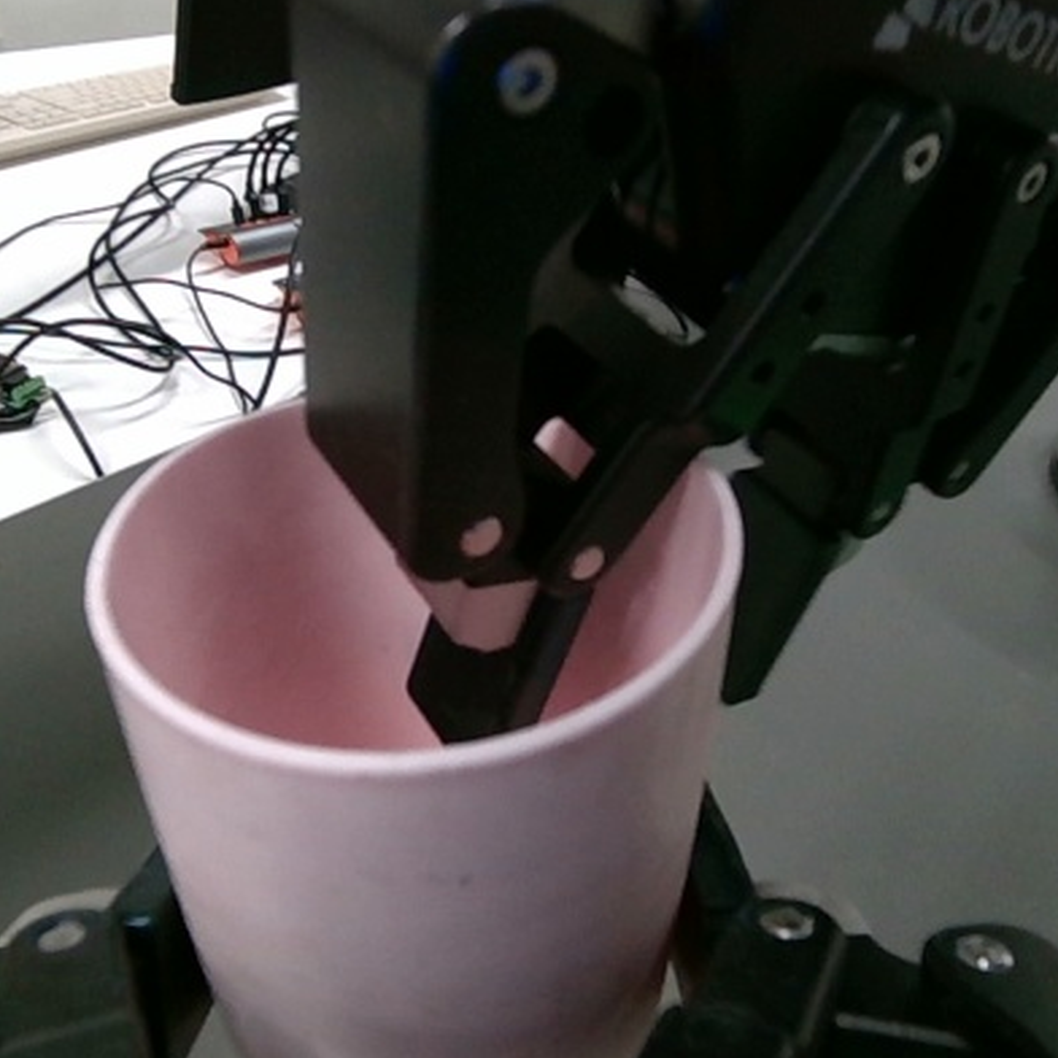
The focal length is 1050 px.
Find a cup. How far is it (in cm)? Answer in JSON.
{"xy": [427, 924], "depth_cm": 8.9}
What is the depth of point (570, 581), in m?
0.122
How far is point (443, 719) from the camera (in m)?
0.144
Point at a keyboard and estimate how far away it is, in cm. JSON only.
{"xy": [44, 120], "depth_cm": 102.8}
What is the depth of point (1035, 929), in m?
0.553
